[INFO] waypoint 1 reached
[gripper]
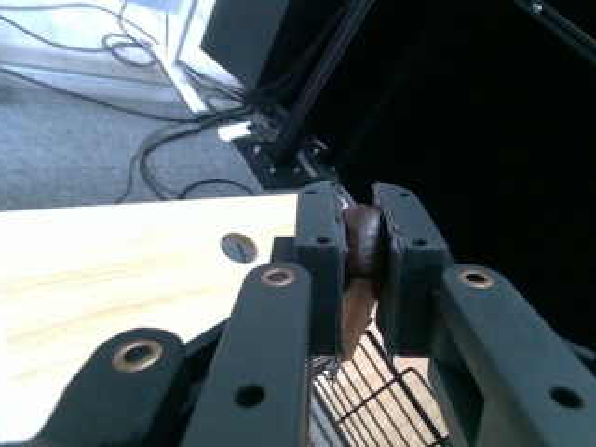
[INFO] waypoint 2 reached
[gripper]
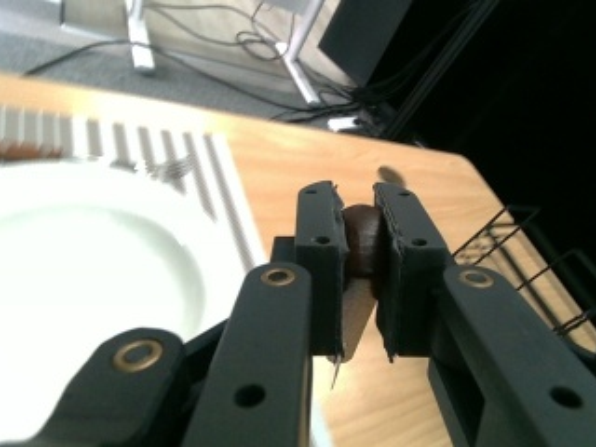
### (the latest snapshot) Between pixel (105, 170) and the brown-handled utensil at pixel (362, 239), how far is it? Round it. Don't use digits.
Twenty-eight centimetres

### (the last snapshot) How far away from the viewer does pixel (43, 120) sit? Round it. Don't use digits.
Thirty-eight centimetres

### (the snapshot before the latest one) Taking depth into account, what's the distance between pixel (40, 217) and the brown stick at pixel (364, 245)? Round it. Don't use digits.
Forty-three centimetres

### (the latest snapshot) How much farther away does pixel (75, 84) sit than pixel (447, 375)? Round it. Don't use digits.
One hundred thirty-one centimetres

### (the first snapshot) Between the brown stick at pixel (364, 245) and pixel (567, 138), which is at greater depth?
Pixel (567, 138)

